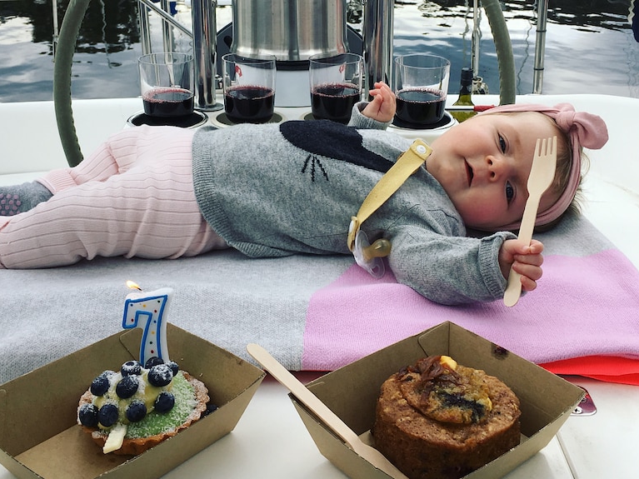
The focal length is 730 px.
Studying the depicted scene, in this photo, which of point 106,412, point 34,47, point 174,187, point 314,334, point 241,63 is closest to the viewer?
point 106,412

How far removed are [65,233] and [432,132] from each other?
2.41ft

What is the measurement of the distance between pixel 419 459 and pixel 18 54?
5.90 metres

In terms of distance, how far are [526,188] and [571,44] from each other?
540 cm

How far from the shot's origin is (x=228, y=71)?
4.92 feet

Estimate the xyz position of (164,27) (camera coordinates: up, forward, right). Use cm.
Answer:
(59, 202, -43)

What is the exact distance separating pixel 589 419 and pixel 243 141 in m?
0.70

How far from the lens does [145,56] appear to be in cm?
156

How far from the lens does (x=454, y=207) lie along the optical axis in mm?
1202

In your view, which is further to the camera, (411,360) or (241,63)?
(241,63)

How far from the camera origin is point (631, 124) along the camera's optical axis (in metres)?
1.77

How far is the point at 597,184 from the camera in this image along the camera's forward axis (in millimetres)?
1677

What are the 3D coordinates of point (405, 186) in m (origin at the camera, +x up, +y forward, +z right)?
(0.09, 1.17, 0.14)

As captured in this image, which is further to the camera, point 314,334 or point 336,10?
point 336,10

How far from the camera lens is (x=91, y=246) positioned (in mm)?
1094

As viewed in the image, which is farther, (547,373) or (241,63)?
(241,63)

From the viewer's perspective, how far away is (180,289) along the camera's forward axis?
38.8 inches

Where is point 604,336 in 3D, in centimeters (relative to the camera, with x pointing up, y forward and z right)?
(-12, 90, 35)

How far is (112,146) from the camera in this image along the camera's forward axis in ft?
4.30

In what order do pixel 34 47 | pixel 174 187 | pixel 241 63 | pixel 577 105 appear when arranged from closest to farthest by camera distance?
pixel 174 187 → pixel 241 63 → pixel 577 105 → pixel 34 47

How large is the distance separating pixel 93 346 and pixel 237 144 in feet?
1.75

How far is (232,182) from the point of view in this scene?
1.17 meters

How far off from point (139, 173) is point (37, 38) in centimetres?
559
